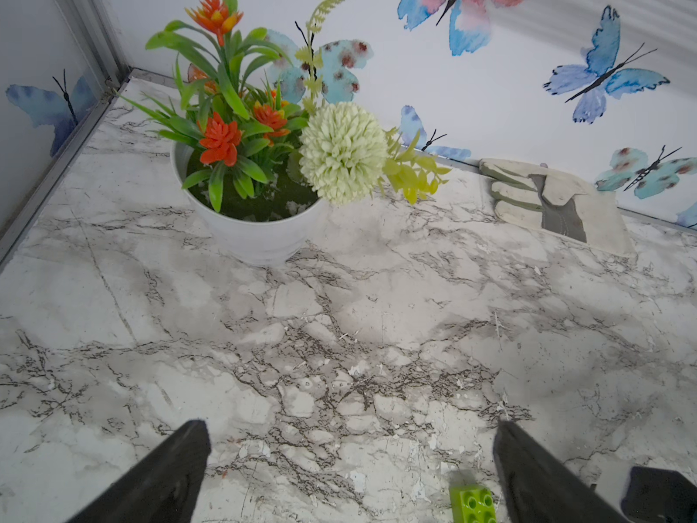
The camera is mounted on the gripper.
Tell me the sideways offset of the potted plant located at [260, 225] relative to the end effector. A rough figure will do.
6 cm to the left, more or less.

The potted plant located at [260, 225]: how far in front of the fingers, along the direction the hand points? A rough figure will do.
The potted plant located at [260, 225]: 14 cm.

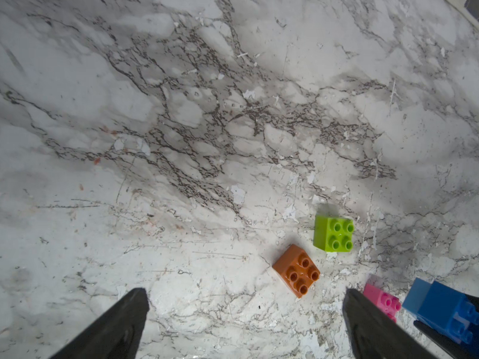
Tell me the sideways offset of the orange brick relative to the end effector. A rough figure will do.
5 cm to the right, more or less.

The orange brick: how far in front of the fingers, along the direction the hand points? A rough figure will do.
The orange brick: 7 cm.

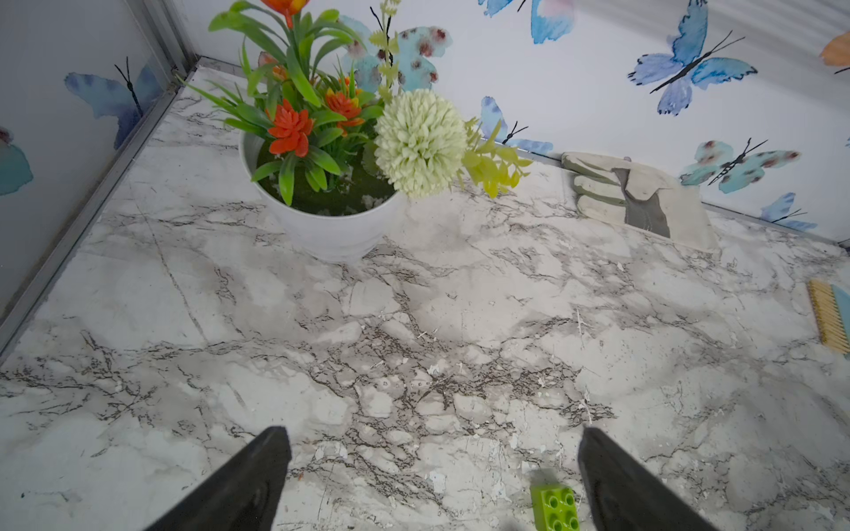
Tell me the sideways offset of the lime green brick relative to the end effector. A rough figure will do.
11 cm to the right, more or less.

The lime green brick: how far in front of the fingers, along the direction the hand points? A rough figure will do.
The lime green brick: 8 cm.

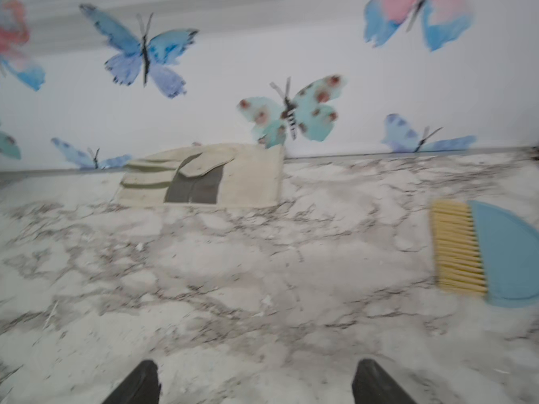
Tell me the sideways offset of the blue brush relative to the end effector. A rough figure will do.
24 cm to the right, more or less.

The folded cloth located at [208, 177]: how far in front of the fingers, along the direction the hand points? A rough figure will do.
The folded cloth: 34 cm.

